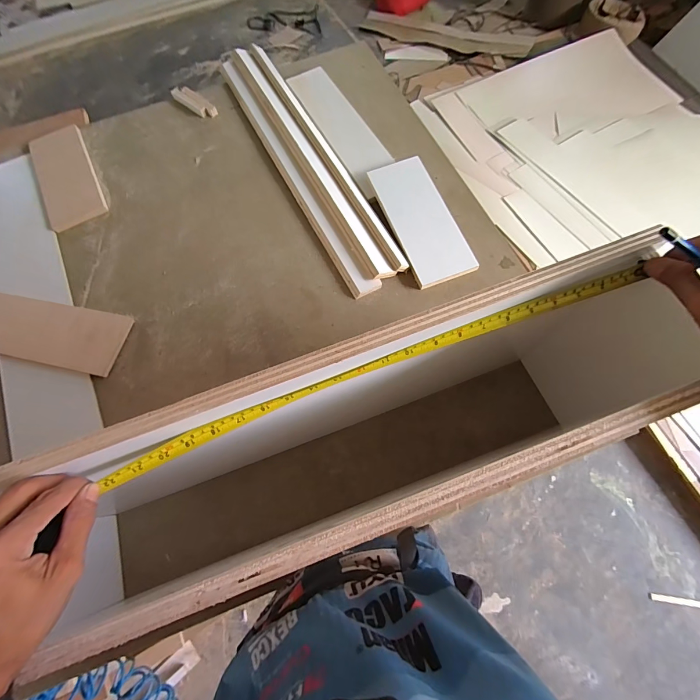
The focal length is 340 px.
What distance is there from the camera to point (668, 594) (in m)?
1.09

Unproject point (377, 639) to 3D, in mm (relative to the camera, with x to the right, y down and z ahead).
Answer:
(25, 263, 311)

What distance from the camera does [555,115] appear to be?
1.74 metres

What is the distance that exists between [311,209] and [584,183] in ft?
5.45

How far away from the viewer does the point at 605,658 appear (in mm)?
1055

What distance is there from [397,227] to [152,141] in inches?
26.90

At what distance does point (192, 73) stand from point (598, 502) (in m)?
2.95

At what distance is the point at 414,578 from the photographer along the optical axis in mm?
395

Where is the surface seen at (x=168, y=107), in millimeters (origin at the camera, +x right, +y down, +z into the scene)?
(-470, -628, 884)

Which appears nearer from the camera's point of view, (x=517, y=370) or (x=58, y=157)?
(x=517, y=370)

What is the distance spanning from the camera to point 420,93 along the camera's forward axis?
187.3 centimetres

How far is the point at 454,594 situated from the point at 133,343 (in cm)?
68.3

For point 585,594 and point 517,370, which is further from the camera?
point 585,594

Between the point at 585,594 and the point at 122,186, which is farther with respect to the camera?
the point at 585,594

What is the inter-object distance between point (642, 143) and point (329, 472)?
213.5 centimetres

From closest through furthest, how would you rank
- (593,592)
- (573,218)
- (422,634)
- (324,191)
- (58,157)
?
(422,634) < (324,191) < (58,157) < (593,592) < (573,218)

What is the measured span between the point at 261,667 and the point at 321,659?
0.09 m

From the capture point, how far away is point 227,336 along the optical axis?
67.9 centimetres

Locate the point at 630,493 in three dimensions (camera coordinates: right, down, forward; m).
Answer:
(1.008, 0.515, 1.231)

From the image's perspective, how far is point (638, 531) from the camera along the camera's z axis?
3.878ft

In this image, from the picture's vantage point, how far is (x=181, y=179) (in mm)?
827

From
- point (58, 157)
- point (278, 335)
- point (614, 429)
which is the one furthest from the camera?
point (58, 157)

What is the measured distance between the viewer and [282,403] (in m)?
0.34
